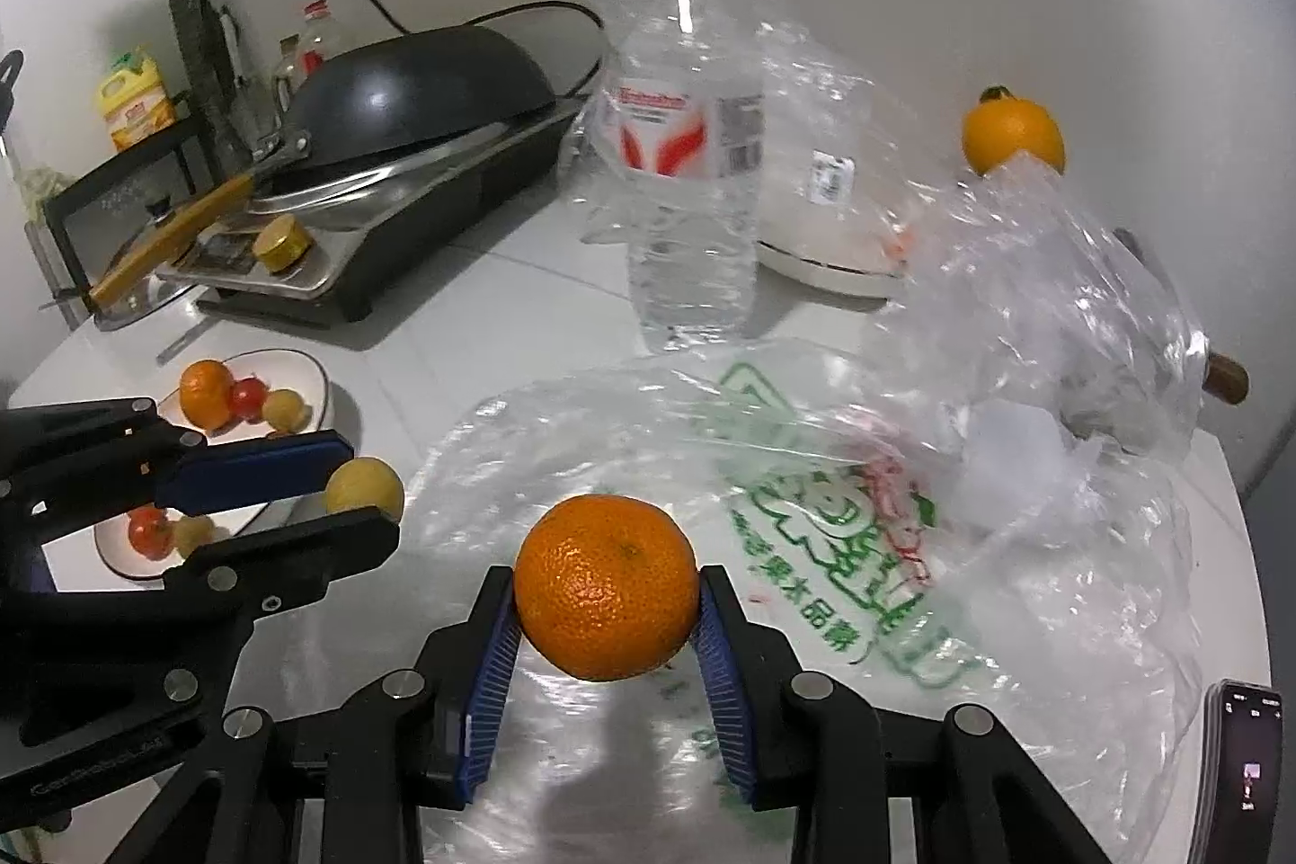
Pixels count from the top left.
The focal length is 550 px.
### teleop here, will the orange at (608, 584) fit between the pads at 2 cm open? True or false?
False.

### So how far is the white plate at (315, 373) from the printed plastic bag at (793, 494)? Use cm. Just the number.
26.2

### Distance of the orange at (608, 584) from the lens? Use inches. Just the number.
3.9

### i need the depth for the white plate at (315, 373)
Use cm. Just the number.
28.7

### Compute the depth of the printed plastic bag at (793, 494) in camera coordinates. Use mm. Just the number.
231

